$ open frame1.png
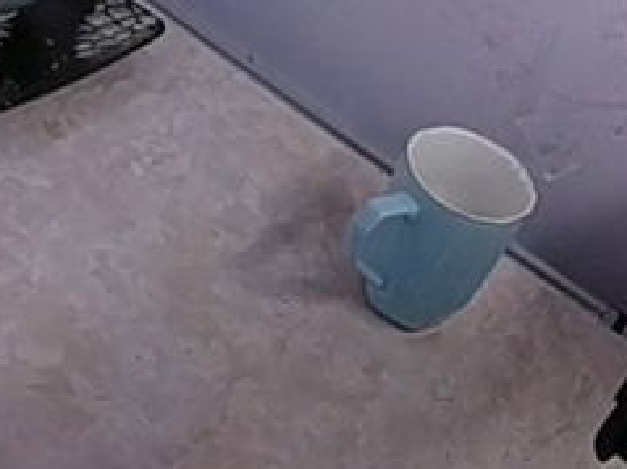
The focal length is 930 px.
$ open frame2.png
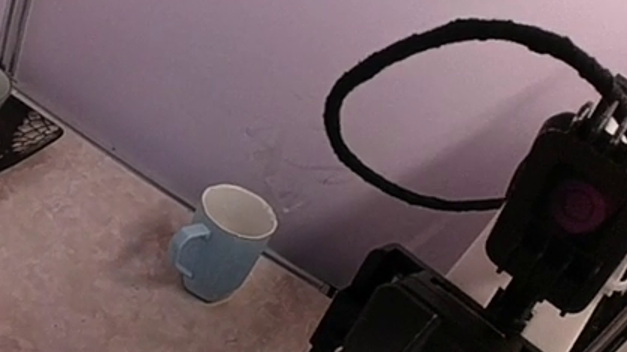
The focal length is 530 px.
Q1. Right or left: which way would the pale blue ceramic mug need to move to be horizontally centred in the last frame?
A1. right

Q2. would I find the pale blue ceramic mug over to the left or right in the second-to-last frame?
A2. right

